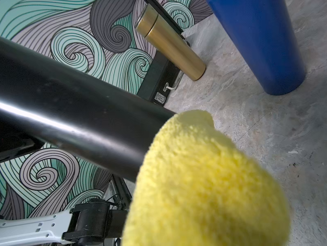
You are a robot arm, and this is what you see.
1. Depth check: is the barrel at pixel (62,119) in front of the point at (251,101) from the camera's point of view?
Yes
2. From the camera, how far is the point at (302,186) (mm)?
165 millimeters
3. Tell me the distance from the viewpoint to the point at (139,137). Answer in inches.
3.1 inches
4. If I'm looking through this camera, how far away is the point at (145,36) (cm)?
35.1 centimeters
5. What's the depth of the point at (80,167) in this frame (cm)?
65.4 centimeters
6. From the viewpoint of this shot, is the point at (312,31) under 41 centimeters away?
Yes
